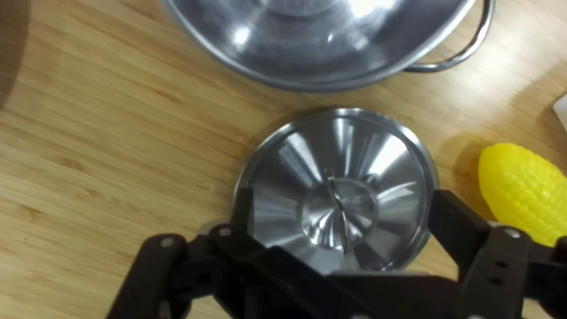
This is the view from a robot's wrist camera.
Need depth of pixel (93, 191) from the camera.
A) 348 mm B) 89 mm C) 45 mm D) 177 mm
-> D
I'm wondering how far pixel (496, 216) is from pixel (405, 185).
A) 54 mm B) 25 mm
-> A
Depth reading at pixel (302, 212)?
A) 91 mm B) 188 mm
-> B
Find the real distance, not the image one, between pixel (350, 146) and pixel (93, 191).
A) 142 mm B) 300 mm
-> A
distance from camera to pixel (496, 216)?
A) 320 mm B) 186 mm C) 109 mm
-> B
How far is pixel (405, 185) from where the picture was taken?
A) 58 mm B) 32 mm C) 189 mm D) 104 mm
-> C
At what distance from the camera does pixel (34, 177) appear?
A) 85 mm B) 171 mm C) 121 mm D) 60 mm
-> B
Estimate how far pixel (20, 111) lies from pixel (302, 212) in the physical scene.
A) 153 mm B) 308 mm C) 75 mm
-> A
